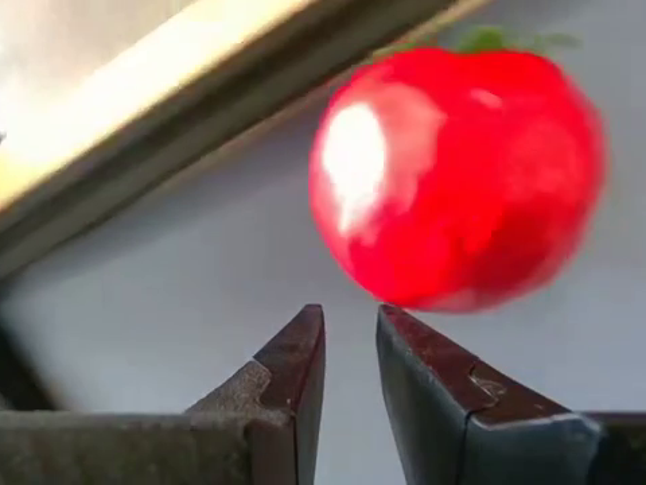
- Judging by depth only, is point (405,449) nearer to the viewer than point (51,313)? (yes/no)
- yes
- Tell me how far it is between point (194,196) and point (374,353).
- 0.091 m
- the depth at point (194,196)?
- 0.160 m
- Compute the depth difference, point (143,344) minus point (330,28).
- 0.054 m
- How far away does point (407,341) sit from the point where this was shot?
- 0.083 m
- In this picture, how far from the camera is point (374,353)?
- 0.169 m
